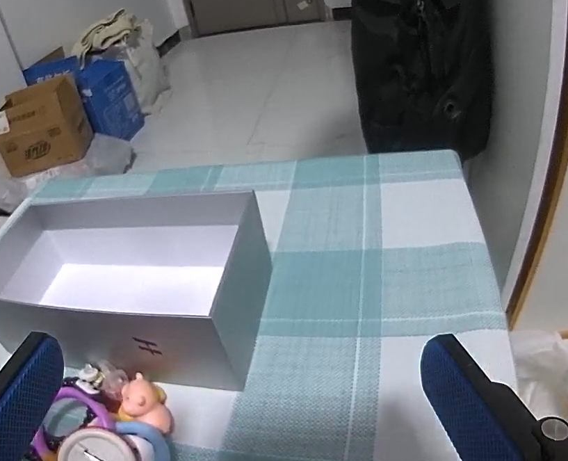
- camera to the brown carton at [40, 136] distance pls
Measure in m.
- 1.060 meters
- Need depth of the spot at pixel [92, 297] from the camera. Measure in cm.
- 28.8 centimeters
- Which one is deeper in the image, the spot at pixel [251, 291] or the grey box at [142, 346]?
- The spot at pixel [251, 291]
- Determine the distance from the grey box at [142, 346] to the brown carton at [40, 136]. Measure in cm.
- 110.8 centimeters
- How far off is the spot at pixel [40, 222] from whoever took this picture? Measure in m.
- 0.294 meters
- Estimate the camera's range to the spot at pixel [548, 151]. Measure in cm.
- 33.2 centimeters
